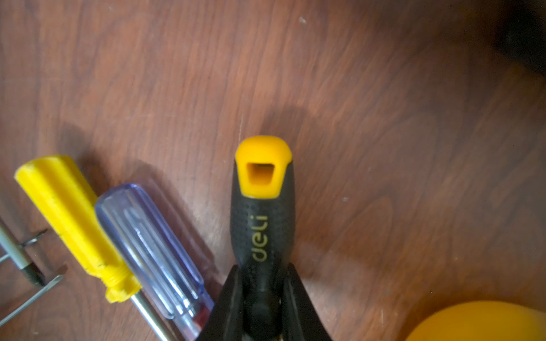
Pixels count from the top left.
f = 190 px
Operator: Seen from the camera, which is farther off, the point at x=376, y=296 or the black screwdriver seen at x=263, y=232?
Robot: point at x=376, y=296
Operator: What's the z-distance of the point at x=283, y=87 from the camera in cm? Leave out the unit.
Robot: 7.9
Operator: If I'm looking through this camera, how far away is the point at x=113, y=287 in cm? Leave out the unit.
Robot: 8.7
Operator: What is the distance between the camera and the point at x=336, y=96 in cm? Leave out the unit.
Robot: 7.9
